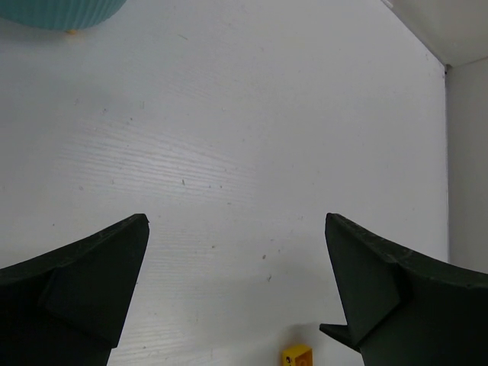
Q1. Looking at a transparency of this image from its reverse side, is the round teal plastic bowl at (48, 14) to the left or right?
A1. right

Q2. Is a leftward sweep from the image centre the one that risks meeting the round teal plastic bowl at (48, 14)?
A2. yes

